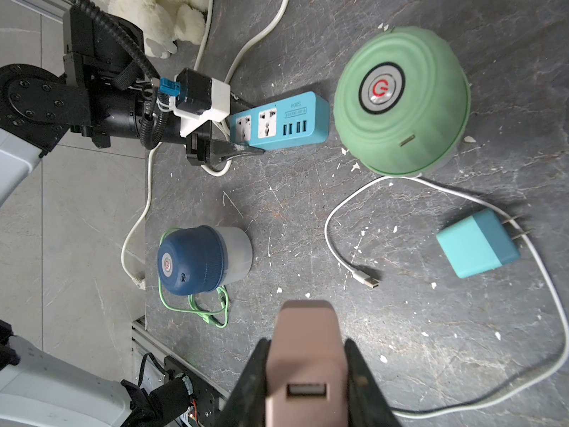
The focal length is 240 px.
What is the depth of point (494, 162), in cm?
20.8
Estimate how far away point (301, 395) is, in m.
0.070
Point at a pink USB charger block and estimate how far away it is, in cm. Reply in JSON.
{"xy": [306, 333], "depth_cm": 7.9}
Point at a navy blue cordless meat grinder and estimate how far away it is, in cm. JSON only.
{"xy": [192, 260], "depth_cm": 31.3}
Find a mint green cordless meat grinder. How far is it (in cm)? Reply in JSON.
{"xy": [400, 100], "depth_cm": 14.4}
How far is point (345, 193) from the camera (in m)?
0.290
